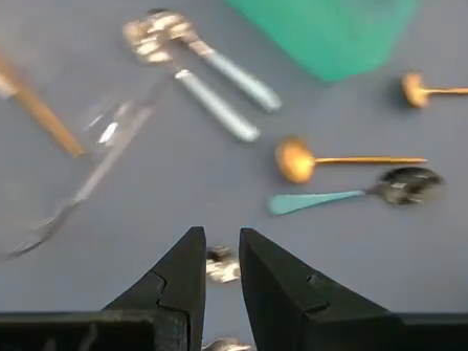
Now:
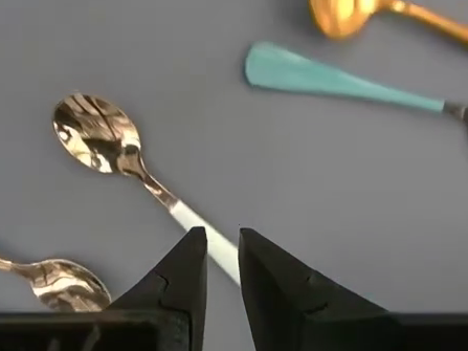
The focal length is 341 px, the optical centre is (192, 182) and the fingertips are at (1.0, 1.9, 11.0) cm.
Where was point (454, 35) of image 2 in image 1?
[354, 161]
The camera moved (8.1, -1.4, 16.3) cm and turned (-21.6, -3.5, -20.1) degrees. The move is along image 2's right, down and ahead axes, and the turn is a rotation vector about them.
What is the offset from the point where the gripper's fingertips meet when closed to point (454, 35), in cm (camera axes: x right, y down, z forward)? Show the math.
In image 1: (354, 161)
Lens distortion: small
Without the rotation = (354, 161) rotated by (21.6, 3.5, 20.1) degrees = (413, 92)
Parallax in y = 92 - 35 = 57 px
Pixels from centre = 92 - 182 = -90 px
Depth = (focal length * move down - pixels from centre * move ahead) / parallax = (341 * (-1.4) - (-90) * 16.3) / 57 = (-477.4 - (-1467)) / 57 = 989.6 / 57 = 17.4 cm
Right of the camera ≈ 13.6 cm
Down from the camera ≈ -7.6 cm
From the fingertips = (right, down, depth) - fingertips = (13.6, -7.6, 17.4) - (1.0, 1.9, 11.0) = (12.6, -9.5, 6.4) cm
Would closing now pinch that exact spot? no
